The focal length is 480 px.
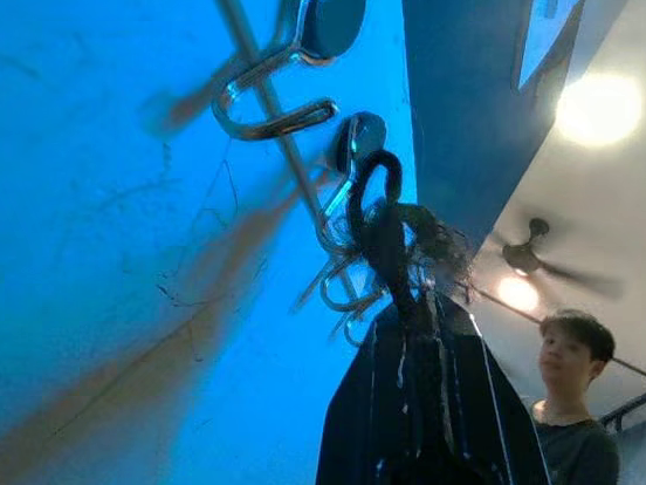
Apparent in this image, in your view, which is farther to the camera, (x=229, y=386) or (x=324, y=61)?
(x=229, y=386)

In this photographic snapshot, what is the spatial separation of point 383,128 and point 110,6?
80 mm

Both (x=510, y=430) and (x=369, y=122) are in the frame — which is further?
(x=369, y=122)

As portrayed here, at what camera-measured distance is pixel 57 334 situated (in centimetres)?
8.2

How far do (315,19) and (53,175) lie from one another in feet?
0.165

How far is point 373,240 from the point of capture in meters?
0.099

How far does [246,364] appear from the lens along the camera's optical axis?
14.0 centimetres

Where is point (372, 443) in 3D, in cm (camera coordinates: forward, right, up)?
(7.1, 0.7, -3.0)

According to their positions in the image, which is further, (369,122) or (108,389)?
(369,122)

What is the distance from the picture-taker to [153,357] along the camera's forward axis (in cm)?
10.7

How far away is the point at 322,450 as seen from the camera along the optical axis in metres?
0.074

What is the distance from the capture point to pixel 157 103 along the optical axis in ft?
0.244

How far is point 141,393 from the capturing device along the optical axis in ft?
0.357

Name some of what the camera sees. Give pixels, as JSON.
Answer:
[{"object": "person", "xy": [567, 382]}]

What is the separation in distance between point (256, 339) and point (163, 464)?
0.131 feet

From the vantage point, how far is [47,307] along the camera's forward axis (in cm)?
7.8

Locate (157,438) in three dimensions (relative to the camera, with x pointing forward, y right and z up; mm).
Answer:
(122, -41, -49)
